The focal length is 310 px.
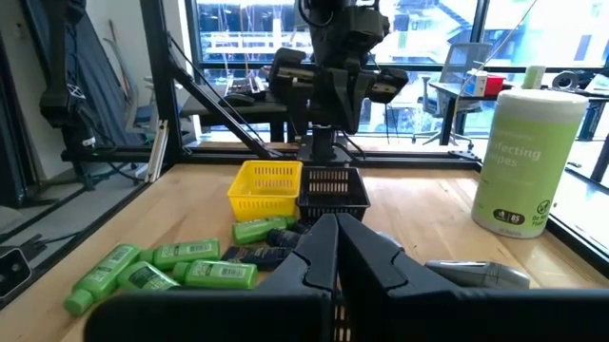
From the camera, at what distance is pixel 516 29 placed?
3199 millimetres

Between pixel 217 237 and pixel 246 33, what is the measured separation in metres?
3.41

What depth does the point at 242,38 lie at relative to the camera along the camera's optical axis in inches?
133.56

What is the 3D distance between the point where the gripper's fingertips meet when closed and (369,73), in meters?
0.32

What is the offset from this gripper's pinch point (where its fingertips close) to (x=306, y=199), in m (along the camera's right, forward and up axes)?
(-0.018, 0.455, -0.032)

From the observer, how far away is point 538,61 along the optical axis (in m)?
3.29

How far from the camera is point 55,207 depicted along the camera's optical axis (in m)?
2.11

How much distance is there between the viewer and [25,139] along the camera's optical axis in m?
2.33

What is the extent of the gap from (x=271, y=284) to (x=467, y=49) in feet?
11.22

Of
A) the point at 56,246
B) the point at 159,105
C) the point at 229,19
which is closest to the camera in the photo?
the point at 56,246

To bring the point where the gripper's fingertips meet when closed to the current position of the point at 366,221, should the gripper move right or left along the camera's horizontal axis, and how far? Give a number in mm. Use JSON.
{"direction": "right", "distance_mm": 83}

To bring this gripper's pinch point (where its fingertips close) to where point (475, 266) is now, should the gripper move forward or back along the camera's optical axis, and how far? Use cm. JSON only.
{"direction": "forward", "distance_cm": 24.1}

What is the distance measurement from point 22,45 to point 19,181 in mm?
1029

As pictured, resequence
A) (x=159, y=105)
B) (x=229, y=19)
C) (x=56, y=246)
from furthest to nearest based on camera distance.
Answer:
1. (x=229, y=19)
2. (x=159, y=105)
3. (x=56, y=246)

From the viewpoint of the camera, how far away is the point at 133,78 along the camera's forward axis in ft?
9.45

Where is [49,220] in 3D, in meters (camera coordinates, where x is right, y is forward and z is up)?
(-1.682, 1.964, -0.321)

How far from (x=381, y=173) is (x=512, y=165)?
302 mm

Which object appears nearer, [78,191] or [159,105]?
[159,105]

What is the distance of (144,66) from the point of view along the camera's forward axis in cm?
295.5

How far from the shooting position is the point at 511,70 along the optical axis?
3.25m

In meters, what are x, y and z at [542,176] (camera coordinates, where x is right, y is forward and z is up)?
(0.322, 0.424, -0.007)

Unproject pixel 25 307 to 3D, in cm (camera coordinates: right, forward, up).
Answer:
(-31.5, 33.7, -15.0)

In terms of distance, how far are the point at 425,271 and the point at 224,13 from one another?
12.490ft

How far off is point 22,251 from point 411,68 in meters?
3.57

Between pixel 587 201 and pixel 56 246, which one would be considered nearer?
pixel 56 246

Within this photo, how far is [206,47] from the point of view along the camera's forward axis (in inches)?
134.77

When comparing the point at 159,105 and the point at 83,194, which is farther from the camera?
the point at 83,194
